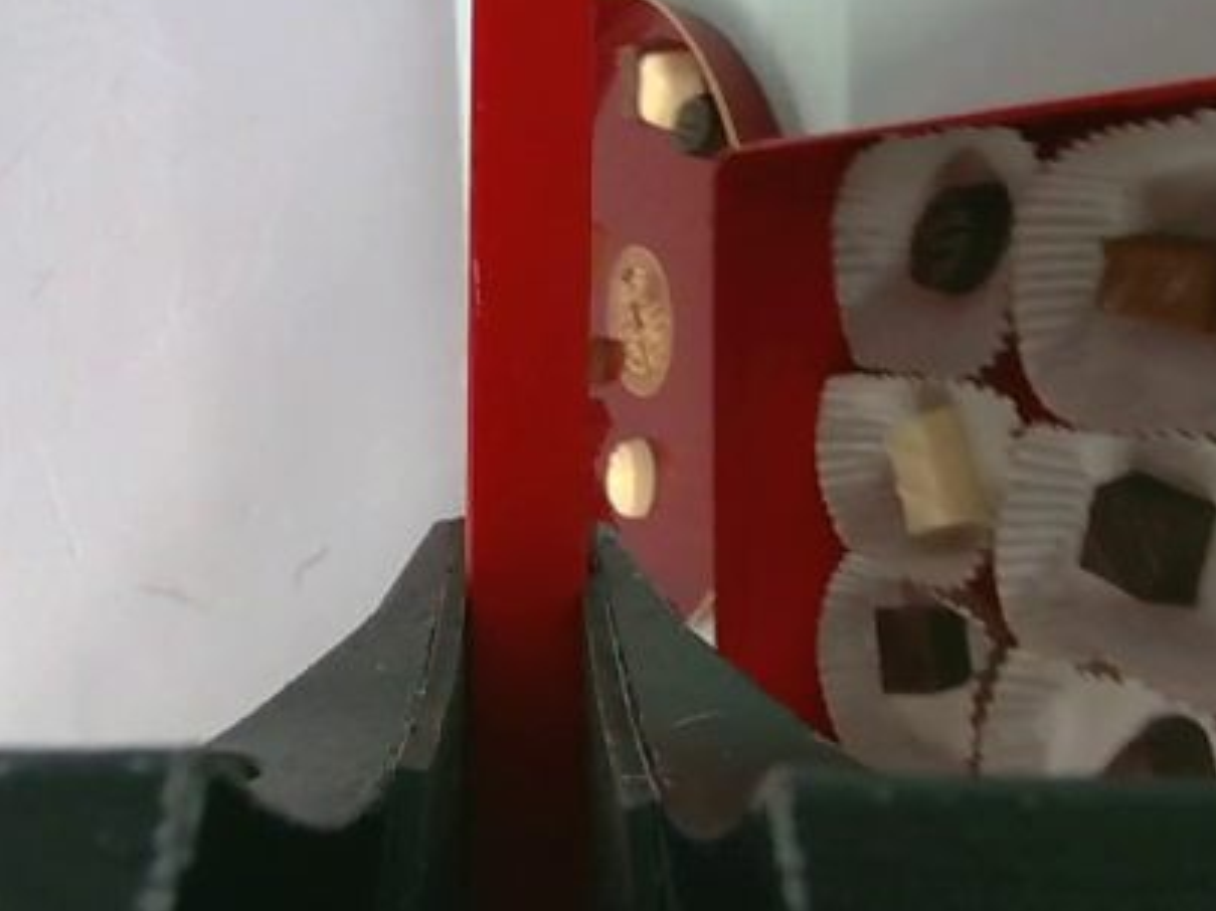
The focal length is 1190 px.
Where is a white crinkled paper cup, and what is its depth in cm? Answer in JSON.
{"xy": [1184, 176], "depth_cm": 25.8}
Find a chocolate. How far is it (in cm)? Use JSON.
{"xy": [1151, 532], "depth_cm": 27.8}
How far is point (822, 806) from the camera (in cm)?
3.4
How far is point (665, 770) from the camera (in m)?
0.073
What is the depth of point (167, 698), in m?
0.822
